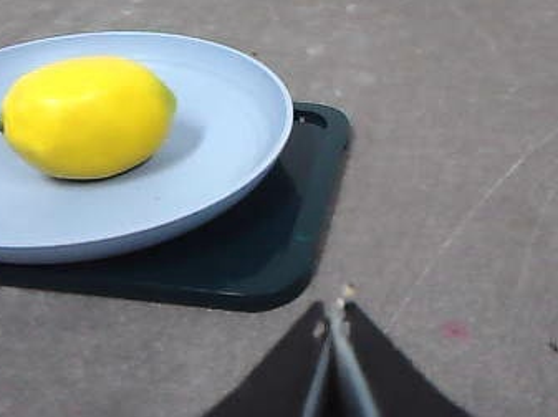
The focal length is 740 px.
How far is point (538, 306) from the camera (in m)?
0.302
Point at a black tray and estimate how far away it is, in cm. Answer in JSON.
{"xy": [250, 260], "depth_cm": 31.4}
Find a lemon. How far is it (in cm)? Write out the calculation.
Position in the image: (90, 116)
Edge pixels: (85, 57), (85, 177)
Apparent size = 177 - 57 = 120 px
Actual size ≈ 5.6 cm
Depth = focal length × actual size / apparent size = 740 × 5.6 / 120 = 34.5 cm
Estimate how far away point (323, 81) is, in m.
0.470
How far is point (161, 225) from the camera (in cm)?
29.5
